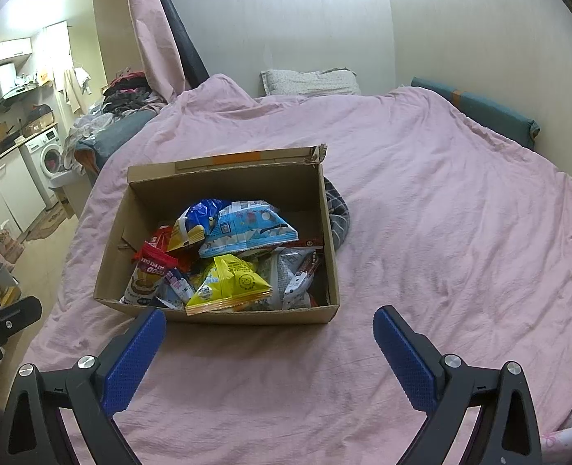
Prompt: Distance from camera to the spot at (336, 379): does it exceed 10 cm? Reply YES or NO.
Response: YES.

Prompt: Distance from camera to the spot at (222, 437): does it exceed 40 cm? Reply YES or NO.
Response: NO.

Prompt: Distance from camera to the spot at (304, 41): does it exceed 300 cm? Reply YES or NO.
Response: NO.

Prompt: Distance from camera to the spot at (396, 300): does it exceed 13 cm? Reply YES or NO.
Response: YES.

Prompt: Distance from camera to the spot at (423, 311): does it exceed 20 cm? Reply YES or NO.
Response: YES.

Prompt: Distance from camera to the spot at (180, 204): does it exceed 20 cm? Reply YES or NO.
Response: YES.

